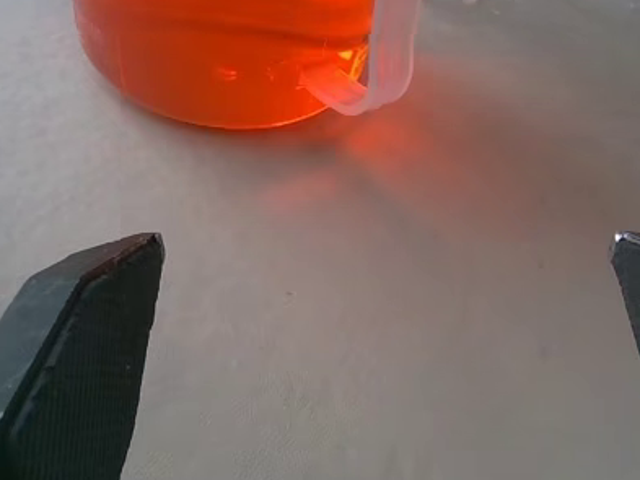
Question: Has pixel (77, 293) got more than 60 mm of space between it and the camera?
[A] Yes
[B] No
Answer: A

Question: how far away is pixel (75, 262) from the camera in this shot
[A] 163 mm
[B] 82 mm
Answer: B

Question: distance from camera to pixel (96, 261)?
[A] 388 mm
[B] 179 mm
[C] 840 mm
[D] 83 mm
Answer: D

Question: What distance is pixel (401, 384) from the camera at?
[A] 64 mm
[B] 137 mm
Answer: B

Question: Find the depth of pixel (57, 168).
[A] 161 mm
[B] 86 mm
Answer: A

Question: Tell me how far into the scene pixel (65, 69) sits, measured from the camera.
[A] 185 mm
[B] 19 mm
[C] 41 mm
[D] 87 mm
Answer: A

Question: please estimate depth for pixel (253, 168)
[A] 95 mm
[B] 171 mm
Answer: B

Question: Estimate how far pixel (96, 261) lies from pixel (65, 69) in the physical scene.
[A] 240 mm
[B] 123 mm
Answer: B

